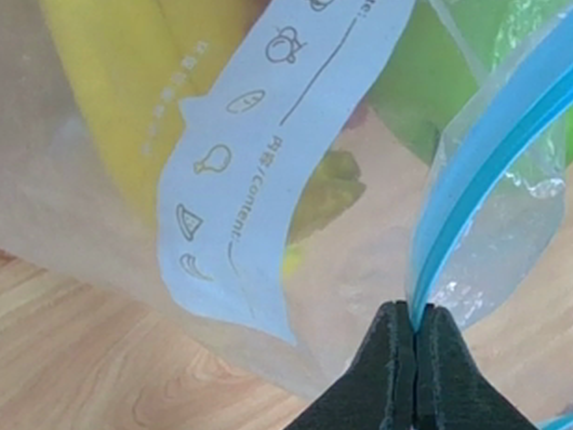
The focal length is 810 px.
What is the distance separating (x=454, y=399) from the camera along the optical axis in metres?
0.095

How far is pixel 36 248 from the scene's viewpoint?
321mm

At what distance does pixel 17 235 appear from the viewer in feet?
1.038

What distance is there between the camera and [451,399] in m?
0.095

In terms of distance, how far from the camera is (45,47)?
28.5 centimetres

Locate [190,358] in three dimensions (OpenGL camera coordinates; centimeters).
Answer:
(-4.1, -6.3, -36.6)

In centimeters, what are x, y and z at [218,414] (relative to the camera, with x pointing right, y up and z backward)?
(-3.0, -9.2, -38.1)

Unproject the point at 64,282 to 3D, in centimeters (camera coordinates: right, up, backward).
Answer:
(-8.5, -2.6, -33.3)

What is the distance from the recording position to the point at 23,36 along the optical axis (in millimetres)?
290

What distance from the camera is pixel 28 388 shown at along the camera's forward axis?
1.115 feet

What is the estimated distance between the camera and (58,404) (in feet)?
1.138

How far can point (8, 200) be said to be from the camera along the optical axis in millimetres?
309
